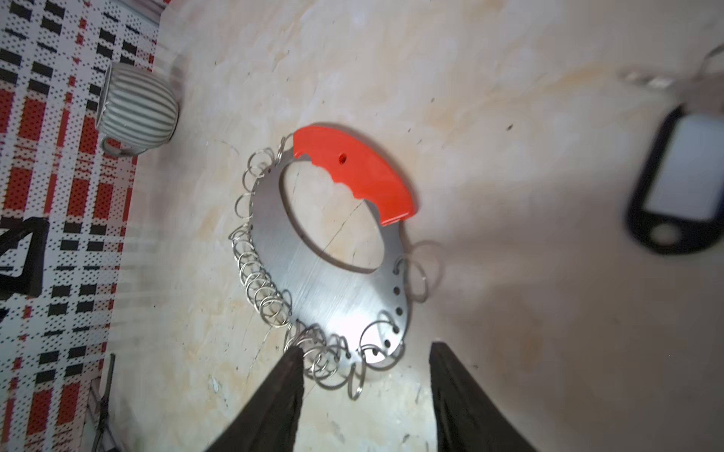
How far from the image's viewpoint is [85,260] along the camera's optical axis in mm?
489

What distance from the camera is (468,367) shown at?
0.367ft

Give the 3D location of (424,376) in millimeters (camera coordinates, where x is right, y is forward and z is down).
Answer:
(28, 122, 70)

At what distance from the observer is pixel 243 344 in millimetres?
214

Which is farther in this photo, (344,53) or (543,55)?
(344,53)

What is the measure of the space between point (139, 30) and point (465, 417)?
0.845 metres

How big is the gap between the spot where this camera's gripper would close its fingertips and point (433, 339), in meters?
0.044

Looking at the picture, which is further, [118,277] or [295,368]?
[118,277]

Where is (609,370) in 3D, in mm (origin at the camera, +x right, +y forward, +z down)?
(83, 86, 48)

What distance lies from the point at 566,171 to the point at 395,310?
9.6 centimetres

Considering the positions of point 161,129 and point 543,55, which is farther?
point 161,129

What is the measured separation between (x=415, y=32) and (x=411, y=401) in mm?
190

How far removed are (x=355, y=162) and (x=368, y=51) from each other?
7.5 centimetres

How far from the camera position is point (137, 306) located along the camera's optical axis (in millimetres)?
389

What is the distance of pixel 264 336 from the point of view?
199mm

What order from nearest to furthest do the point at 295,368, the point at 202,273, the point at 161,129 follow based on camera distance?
1. the point at 295,368
2. the point at 202,273
3. the point at 161,129

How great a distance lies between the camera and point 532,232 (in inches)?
4.11

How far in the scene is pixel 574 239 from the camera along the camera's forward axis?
0.315 feet

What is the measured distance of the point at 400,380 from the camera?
12.9 centimetres

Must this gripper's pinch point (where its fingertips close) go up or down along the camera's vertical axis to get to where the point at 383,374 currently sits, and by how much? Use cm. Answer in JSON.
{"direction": "down", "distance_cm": 2.6}

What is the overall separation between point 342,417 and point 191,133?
0.372 meters

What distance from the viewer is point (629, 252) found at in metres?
0.087

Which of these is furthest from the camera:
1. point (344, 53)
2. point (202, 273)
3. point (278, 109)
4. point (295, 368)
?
point (202, 273)

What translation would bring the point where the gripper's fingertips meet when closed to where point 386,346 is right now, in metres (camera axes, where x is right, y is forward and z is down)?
(0.012, 0.041, 0.012)

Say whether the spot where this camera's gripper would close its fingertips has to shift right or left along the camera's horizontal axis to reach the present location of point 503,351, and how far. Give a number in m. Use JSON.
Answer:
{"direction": "right", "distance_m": 0.058}

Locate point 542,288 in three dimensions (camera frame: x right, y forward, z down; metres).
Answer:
(0.069, 0.100, 0.025)

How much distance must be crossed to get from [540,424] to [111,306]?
729 mm
